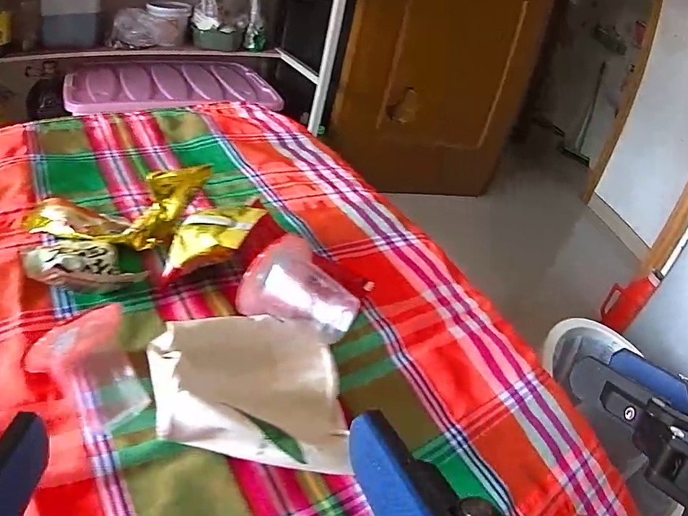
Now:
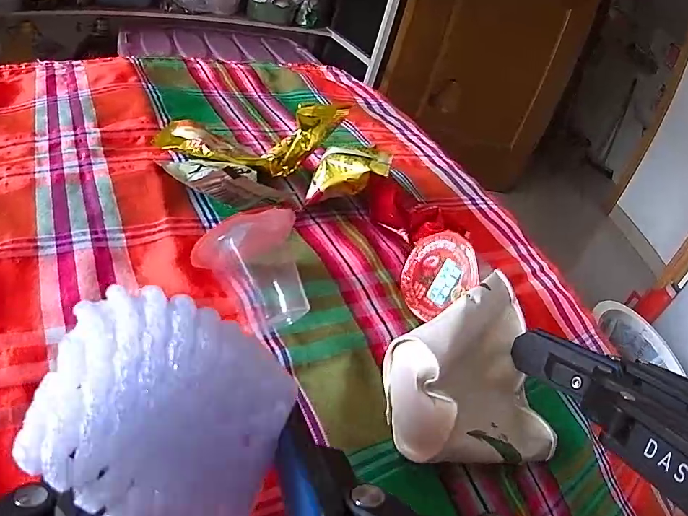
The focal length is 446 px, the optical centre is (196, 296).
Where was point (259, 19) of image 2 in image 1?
[206, 47]
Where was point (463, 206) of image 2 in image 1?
[373, 248]
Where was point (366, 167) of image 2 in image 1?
[215, 239]
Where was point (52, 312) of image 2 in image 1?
out of view
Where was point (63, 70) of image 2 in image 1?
out of view
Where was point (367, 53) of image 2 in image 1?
[316, 71]
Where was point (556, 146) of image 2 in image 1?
[529, 140]
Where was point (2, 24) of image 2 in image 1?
out of view
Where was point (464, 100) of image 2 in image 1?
[424, 108]
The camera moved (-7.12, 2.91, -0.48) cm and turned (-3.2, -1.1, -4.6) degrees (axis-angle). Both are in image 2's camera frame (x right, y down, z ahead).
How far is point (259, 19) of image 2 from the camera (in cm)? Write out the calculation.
Same point in image 1: (206, 47)
Lens distortion: too large to triangulate
Depth by eye: about 105.3 cm
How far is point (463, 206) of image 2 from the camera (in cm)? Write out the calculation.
Same point in image 1: (373, 248)
Lens distortion: too large to triangulate
Depth by eye: about 28.4 cm
